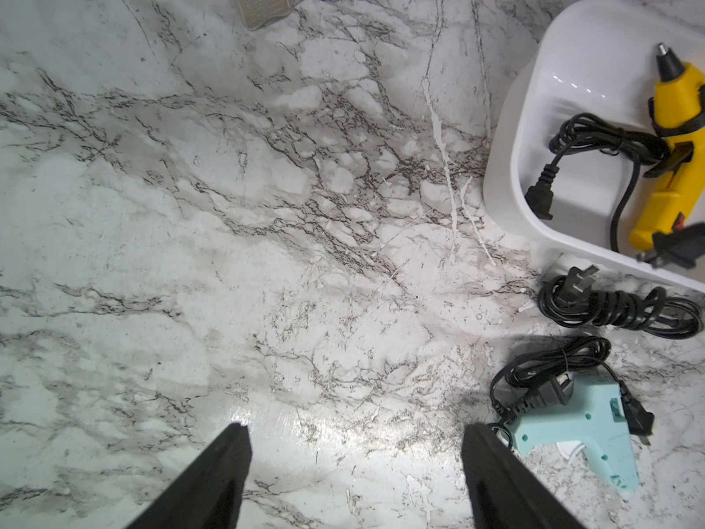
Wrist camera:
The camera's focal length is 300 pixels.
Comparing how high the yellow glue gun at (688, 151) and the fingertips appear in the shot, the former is higher.
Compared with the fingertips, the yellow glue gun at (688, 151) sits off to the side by 10.9 inches right.
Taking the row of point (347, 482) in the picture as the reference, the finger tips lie above it.
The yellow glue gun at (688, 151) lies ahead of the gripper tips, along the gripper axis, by 7.7 inches.
